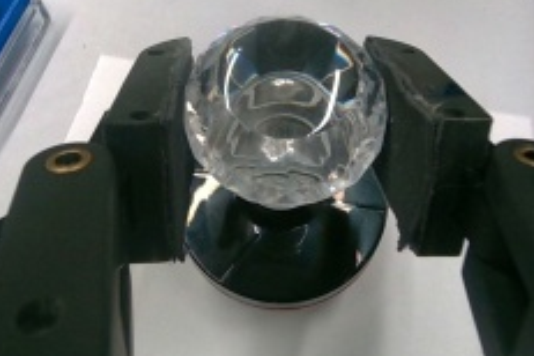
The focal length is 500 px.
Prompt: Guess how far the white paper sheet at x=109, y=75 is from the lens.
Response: About 176 mm.

